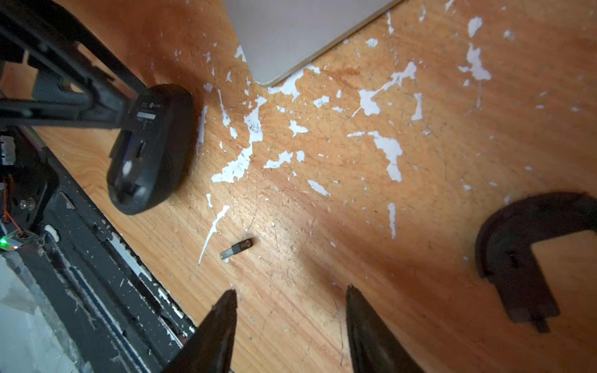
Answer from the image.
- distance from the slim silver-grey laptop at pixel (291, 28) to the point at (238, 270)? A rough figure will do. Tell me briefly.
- Roughly 6 inches.
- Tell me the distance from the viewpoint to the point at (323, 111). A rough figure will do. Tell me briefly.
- Somewhere near 5 inches.
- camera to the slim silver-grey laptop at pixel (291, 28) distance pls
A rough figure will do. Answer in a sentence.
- The slim silver-grey laptop at pixel (291, 28) sits about 5 inches away.
